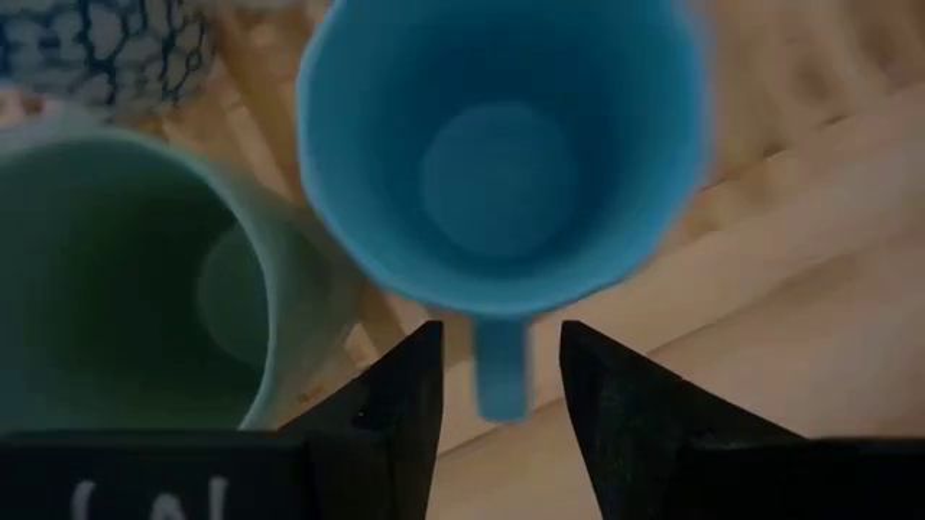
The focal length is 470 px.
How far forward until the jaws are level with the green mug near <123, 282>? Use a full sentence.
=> The forward distance from the fingertips along the tool axis to the green mug near <123, 282> is 1.9 inches.
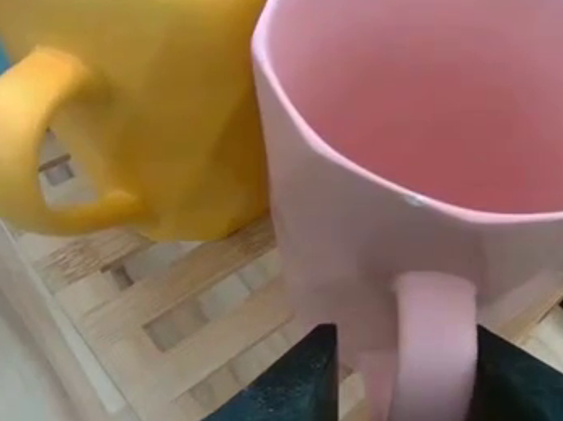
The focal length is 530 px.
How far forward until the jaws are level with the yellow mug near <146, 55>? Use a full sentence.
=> The forward distance from the fingertips along the tool axis to the yellow mug near <146, 55> is 1.0 inches.
